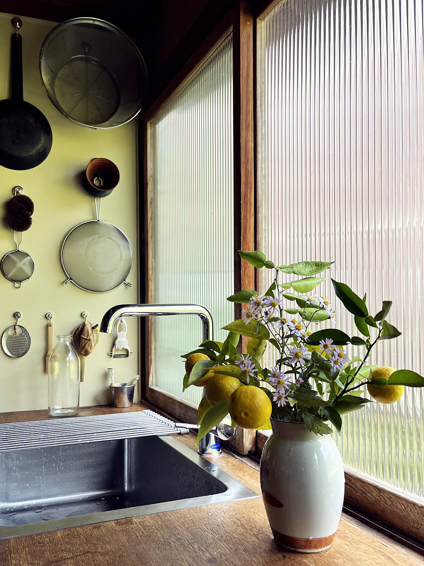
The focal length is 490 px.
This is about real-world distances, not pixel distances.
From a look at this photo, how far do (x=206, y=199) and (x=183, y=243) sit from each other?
0.75 feet

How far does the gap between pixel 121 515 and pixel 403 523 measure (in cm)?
48

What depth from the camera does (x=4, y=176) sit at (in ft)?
5.96

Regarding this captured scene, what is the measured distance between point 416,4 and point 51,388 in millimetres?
1558

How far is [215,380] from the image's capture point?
2.36 feet

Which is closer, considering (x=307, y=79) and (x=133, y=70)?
(x=307, y=79)

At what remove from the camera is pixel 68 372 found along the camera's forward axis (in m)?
1.75

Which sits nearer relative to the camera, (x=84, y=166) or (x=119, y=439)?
(x=119, y=439)

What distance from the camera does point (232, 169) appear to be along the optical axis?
4.47 ft

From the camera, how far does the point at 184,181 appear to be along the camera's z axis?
1701mm

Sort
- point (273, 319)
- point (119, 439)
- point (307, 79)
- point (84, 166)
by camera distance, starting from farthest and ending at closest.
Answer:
point (84, 166), point (119, 439), point (307, 79), point (273, 319)

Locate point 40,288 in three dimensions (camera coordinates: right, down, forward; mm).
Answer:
(-653, 22, 1864)

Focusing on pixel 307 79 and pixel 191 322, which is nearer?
pixel 307 79

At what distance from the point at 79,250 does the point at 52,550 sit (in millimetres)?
1293

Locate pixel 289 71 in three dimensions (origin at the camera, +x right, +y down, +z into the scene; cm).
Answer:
(17, -48, 111)

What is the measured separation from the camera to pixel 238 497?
95 cm

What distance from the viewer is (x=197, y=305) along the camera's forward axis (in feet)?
4.16

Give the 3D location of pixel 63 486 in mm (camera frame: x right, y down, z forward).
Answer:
(-425, 583, 1408)

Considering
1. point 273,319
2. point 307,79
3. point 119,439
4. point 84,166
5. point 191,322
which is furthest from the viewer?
point 84,166

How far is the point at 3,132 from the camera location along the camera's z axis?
5.87 ft

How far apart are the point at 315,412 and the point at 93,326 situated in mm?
1349

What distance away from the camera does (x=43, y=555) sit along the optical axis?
2.46 feet

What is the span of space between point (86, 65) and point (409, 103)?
4.29 ft
